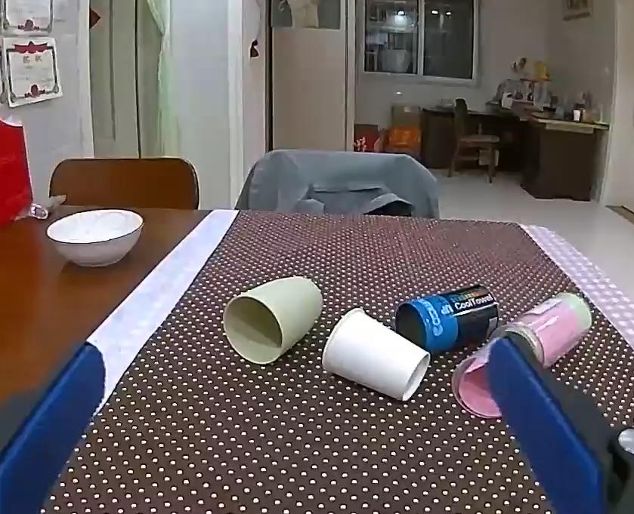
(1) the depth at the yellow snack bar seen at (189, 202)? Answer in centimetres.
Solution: The camera can't see the yellow snack bar from here.
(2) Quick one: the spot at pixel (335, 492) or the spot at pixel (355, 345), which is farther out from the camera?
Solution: The spot at pixel (355, 345).
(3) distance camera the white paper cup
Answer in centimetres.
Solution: 42.6 cm.
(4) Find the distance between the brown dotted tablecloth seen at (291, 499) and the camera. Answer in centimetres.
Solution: 32.1 cm.
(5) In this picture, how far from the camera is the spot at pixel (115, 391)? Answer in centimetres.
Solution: 42.5 cm.
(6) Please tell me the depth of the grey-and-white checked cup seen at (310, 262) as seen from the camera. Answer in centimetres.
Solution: I can't find the grey-and-white checked cup in this picture.
